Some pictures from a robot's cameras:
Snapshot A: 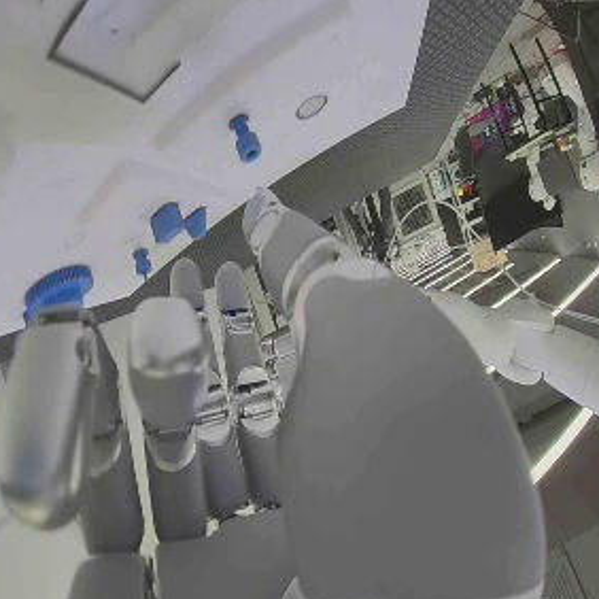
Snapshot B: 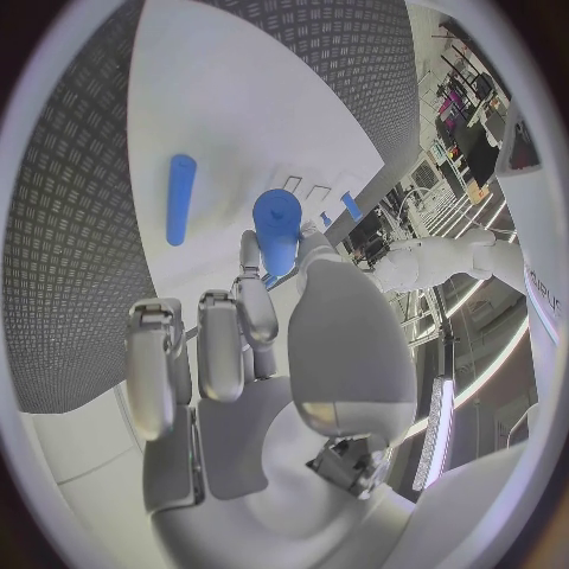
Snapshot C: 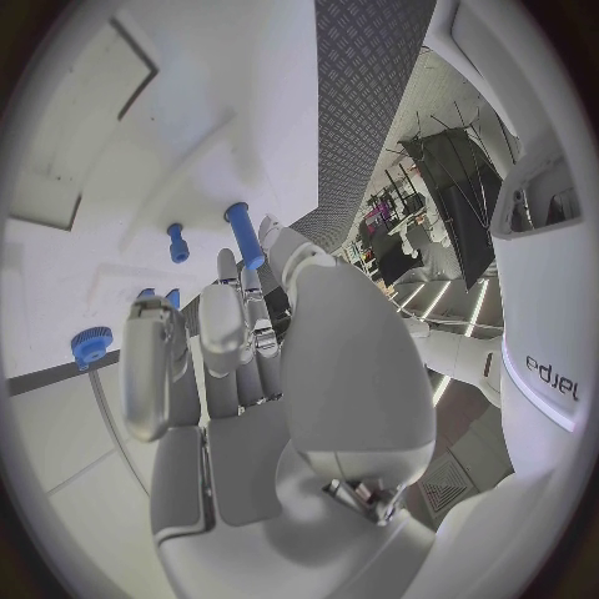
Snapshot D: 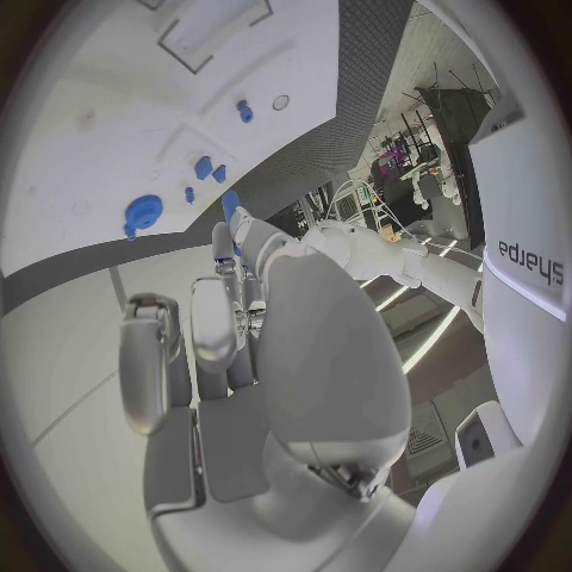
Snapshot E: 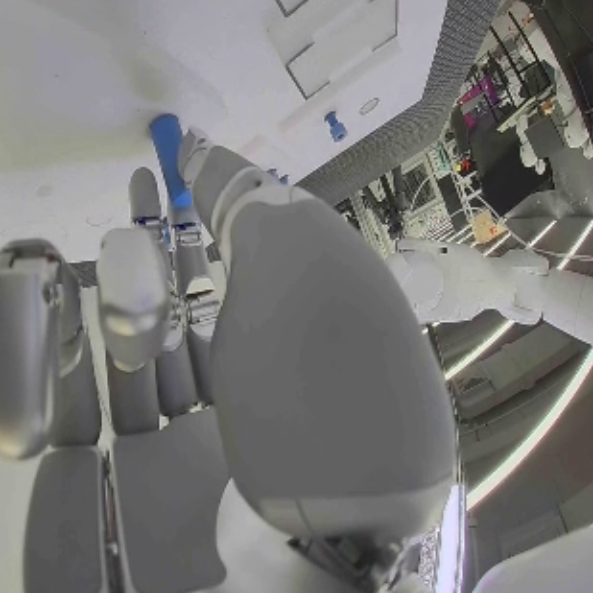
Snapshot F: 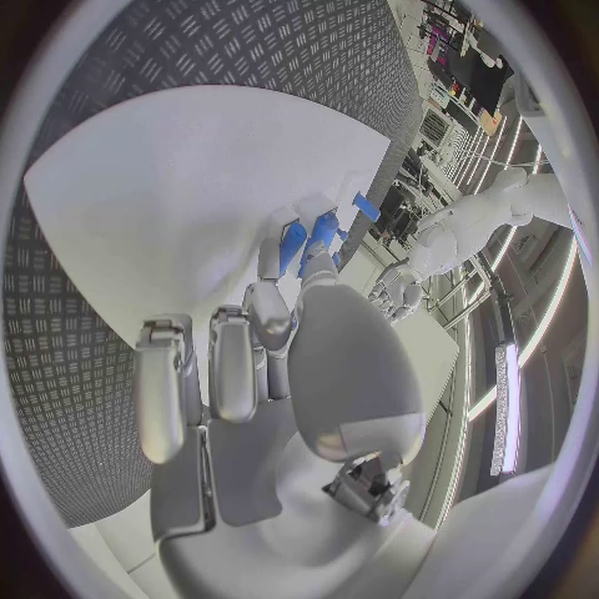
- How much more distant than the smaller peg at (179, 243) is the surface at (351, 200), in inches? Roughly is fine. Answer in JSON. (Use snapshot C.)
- {"result_in": 7}
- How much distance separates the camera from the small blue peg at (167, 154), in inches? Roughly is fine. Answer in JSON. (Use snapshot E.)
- {"result_in": 4}
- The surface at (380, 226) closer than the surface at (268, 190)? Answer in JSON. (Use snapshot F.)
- {"result": false}
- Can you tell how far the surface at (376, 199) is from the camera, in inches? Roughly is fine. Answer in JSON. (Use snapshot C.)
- {"result_in": 80}
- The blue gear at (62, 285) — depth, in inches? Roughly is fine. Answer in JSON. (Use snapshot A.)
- {"result_in": 7}
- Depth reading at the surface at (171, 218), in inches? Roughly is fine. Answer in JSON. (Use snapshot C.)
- {"result_in": 4}
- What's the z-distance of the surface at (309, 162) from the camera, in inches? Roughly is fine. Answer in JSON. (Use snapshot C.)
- {"result_in": 5}
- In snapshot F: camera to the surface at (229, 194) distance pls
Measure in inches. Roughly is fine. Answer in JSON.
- {"result_in": 3}
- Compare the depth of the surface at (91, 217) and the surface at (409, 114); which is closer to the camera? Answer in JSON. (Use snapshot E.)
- {"result": "surface at (91, 217)"}
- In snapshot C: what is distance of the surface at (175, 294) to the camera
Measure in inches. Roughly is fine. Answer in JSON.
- {"result_in": 7}
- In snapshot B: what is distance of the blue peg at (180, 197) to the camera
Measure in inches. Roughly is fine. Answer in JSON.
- {"result_in": 3}
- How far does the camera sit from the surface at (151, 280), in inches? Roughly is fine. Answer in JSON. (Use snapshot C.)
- {"result_in": 5}
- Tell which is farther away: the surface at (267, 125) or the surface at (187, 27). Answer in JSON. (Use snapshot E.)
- {"result": "surface at (267, 125)"}
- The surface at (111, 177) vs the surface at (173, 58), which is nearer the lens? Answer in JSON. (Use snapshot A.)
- {"result": "surface at (173, 58)"}
